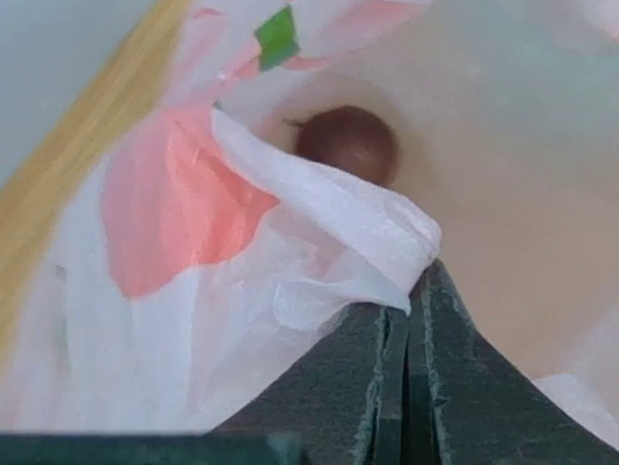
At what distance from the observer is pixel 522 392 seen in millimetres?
91

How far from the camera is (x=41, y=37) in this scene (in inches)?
25.32

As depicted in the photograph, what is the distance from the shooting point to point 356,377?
0.317ft

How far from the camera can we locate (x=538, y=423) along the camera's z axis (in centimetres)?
8.3
